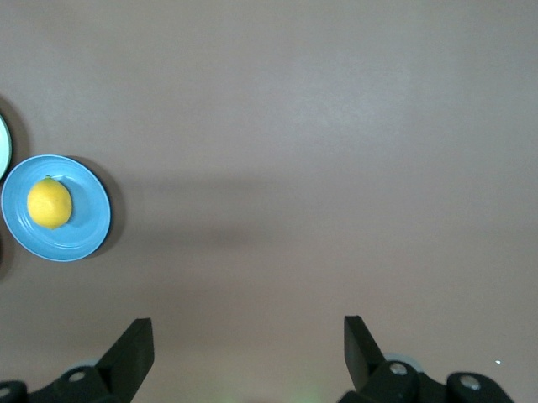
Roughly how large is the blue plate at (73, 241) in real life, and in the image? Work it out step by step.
Actual size ≈ 19.8 cm
Opposite edges: (15, 167), (96, 248)
Size in pixels = √((96 - 15)² + (248 - 167)²) = 115 px
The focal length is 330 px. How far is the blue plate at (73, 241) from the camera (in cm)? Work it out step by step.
Depth = focal length × actual size / size in pixels = 330 × 19.8 / 115 = 56.8 cm
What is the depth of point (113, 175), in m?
0.593
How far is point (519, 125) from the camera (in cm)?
55.4
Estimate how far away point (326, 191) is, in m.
0.587
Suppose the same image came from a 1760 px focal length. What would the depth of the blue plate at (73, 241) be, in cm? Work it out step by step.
Depth = focal length × actual size / size in pixels = 1760 × 19.8 / 115 = 303.0 cm
